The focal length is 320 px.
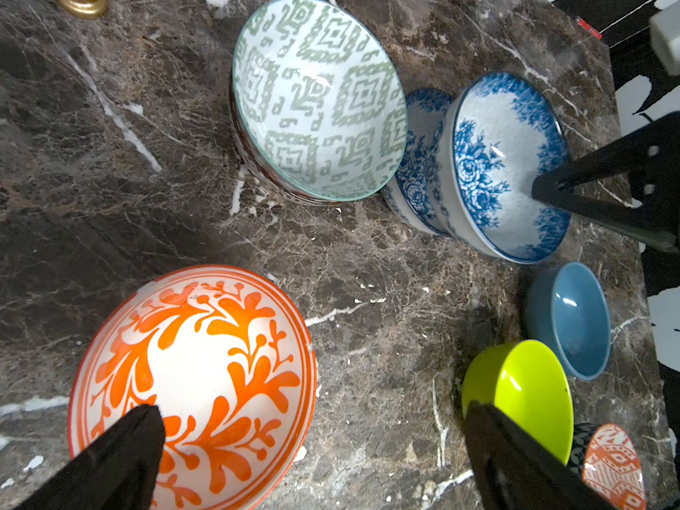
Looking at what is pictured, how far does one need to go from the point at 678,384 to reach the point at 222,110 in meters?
0.816

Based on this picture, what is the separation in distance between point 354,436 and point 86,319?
0.661 feet

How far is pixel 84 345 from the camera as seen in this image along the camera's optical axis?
6.70 inches

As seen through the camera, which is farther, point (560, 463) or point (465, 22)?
point (465, 22)

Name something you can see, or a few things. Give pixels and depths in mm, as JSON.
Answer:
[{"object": "orange leaf-patterned bowl", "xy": [192, 391], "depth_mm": 184}]

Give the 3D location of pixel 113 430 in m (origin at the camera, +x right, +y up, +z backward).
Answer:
(-0.057, -0.041, -0.077)

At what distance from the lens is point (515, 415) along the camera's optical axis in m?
0.331

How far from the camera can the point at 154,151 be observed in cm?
19.9

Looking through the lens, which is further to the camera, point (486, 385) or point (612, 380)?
point (612, 380)

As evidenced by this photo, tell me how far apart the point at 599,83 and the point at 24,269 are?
31.94 inches

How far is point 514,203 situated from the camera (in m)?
0.253

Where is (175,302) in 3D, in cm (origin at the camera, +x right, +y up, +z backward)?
(-9.1, -2.4, -16.9)

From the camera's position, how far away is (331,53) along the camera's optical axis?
0.213 meters

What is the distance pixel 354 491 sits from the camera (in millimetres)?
249

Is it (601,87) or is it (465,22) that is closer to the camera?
(465,22)

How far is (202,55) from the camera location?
222 millimetres

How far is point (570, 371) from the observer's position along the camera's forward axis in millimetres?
344

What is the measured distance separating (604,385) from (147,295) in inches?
21.98
